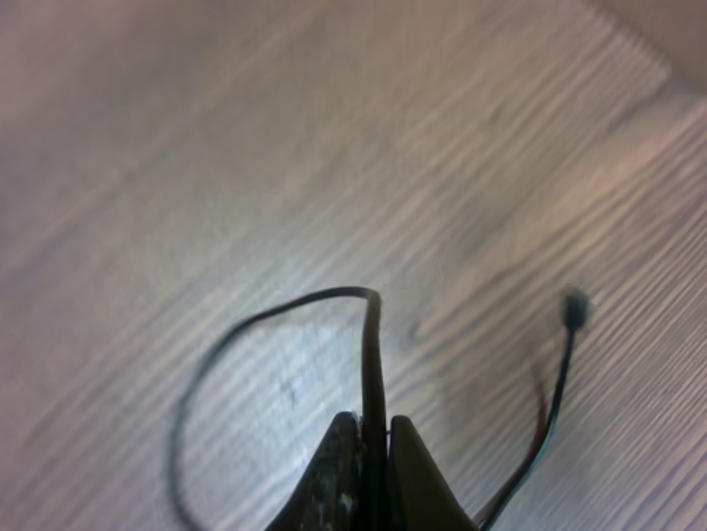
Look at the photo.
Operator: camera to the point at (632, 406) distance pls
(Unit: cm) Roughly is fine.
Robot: About 28 centimetres from the camera.
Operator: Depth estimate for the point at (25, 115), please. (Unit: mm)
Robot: The camera is 342 millimetres from the point at (25, 115).
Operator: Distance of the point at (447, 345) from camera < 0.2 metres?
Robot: No
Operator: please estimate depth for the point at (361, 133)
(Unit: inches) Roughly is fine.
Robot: Depth: 13 inches.
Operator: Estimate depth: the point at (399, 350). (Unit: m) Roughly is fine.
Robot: 0.29 metres, roughly.
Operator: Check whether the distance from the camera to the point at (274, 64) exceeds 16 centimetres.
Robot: Yes
